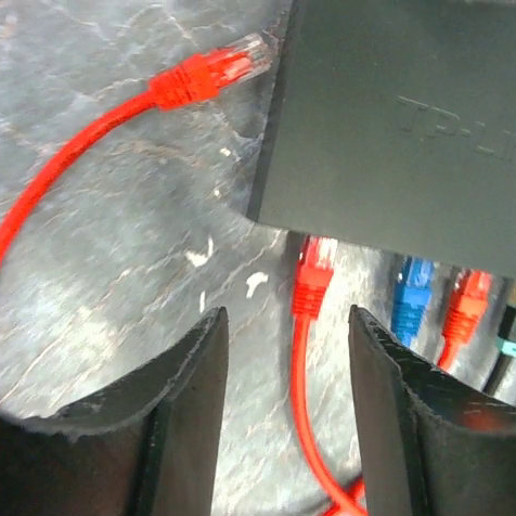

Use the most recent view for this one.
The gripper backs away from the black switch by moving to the left.
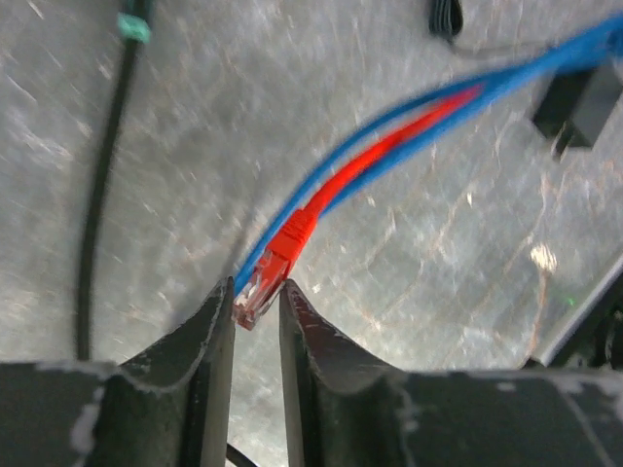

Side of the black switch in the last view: right.
